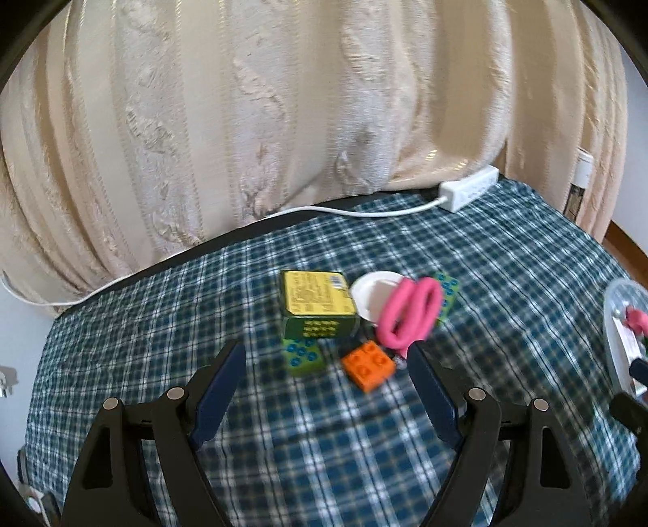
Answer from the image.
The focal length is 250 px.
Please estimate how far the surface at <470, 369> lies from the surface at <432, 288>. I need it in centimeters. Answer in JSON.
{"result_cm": 8.5}
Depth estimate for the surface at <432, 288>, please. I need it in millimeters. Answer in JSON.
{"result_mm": 217}
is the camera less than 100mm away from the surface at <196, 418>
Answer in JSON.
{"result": true}
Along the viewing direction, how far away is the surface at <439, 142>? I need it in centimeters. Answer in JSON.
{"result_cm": 36.5}
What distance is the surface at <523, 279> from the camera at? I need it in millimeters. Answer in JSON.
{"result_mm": 236}
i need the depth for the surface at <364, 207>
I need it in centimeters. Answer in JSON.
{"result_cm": 40.2}
